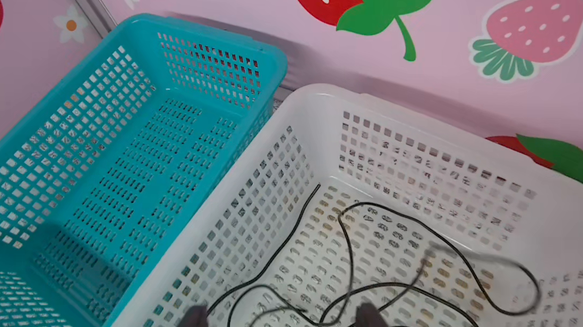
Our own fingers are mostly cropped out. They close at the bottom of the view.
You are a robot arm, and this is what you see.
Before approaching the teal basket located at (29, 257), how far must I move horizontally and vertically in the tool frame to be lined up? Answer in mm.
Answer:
left: 291 millimeters, down: 234 millimeters
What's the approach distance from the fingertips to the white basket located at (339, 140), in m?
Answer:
0.255 meters
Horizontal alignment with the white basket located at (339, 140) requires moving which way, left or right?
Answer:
right
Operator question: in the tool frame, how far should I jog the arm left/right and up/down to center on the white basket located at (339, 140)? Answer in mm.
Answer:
right: 62 millimeters, down: 92 millimeters
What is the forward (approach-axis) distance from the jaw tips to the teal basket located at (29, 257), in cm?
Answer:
24.8 centimeters
